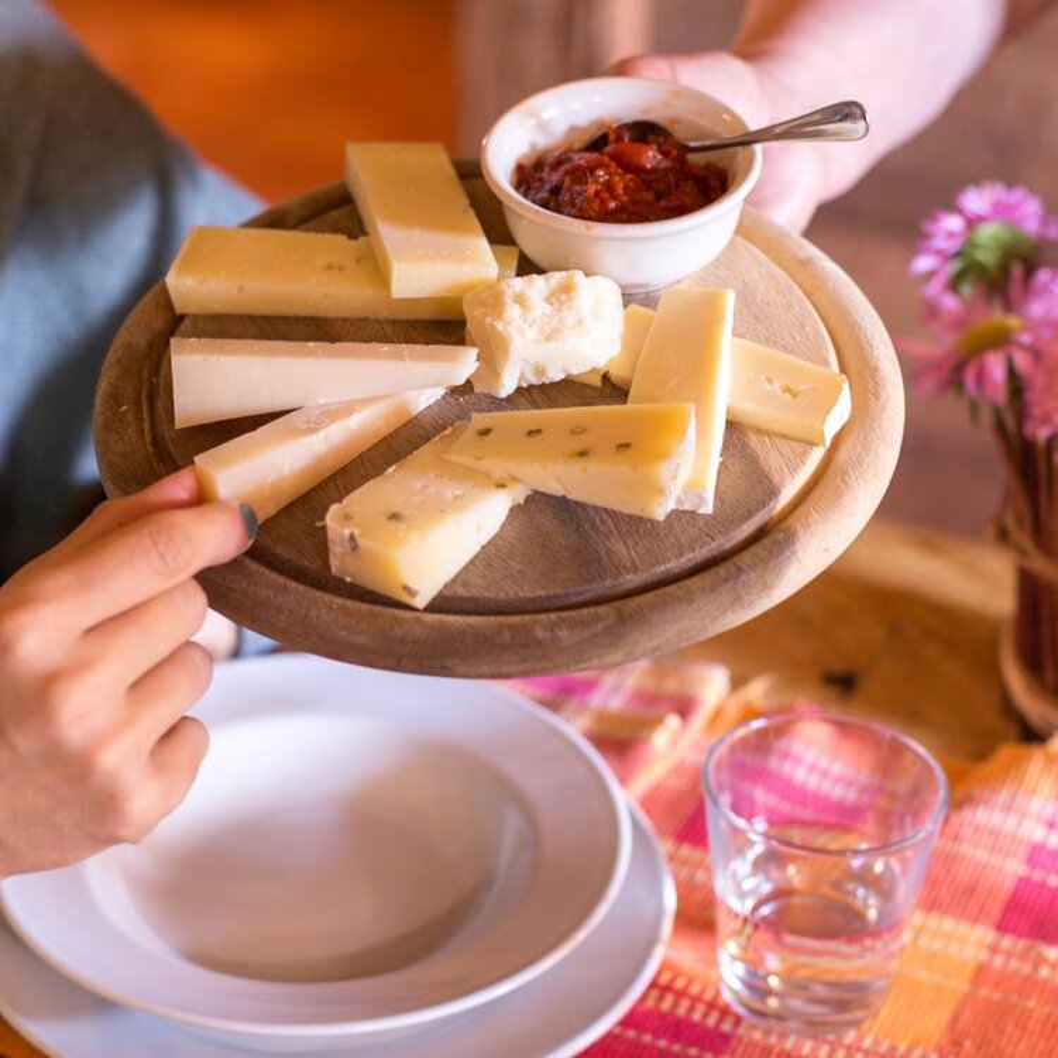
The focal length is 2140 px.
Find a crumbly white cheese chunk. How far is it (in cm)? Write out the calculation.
Location: (542, 327)
Edge pixels: (473, 343), (624, 308)
Apparent span = sqrt((624 - 473)**2 + (343 - 308)**2) = 155 px
Physical span ~ 5.3 cm
Depth = focal length * physical span / apparent span = 2140 * 5.3 / 155 = 73.2 cm
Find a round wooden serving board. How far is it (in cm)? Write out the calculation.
Location: (548, 538)
Edge pixels: (113, 493), (892, 470)
Apparent span = sqrt((892 - 113)**2 + (493 - 470)**2) = 779 px
Physical span ~ 25.2 cm
Depth = focal length * physical span / apparent span = 2140 * 25.2 / 779 = 69.2 cm
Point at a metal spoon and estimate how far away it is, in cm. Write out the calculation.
Location: (782, 130)
Edge pixels: (584, 144), (866, 122)
Apparent span = sqrt((866 - 584)**2 + (144 - 122)**2) = 283 px
Physical span ~ 10.0 cm
Depth = focal length * physical span / apparent span = 2140 * 10.0 / 283 = 75.6 cm
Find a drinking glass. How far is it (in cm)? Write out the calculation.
Location: (817, 862)
Edge pixels: (797, 1031), (834, 715)
Apparent span = sqrt((834 - 797)**2 + (1031 - 715)**2) = 318 px
Physical span ~ 11.2 cm
Depth = focal length * physical span / apparent span = 2140 * 11.2 / 318 = 75.4 cm
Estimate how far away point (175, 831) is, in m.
0.778
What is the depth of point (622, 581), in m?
0.678
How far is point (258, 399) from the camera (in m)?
0.731
